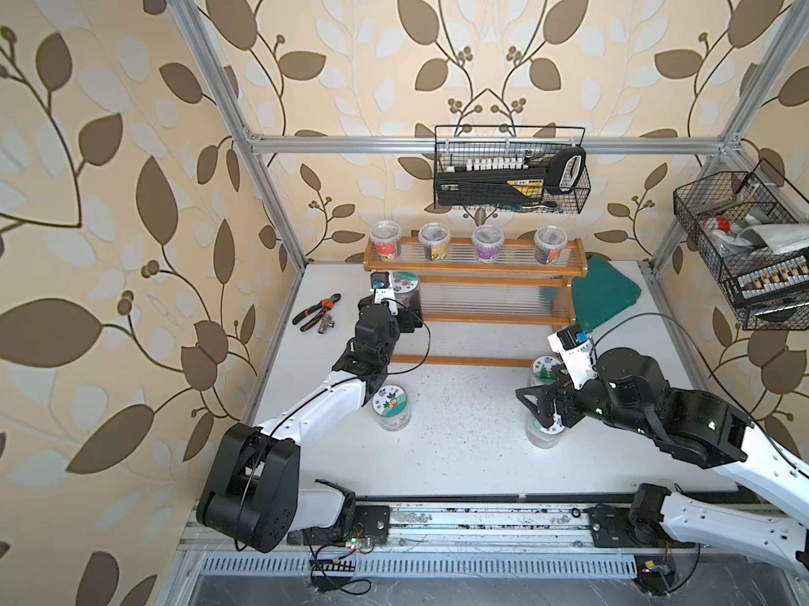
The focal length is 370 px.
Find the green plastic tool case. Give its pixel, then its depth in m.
(599, 297), 0.768 m
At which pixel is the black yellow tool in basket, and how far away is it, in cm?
(523, 182), 82.6 cm
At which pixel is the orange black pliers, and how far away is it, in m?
(320, 312), 1.098 m
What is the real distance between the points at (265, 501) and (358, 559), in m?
0.410
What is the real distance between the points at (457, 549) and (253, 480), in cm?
44.7
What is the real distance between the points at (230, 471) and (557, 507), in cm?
63.4
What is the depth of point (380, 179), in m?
1.021
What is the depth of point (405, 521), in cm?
76.5
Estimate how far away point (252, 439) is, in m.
0.444
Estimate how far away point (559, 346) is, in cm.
57.4
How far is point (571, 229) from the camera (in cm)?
115.9
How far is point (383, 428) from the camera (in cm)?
87.9
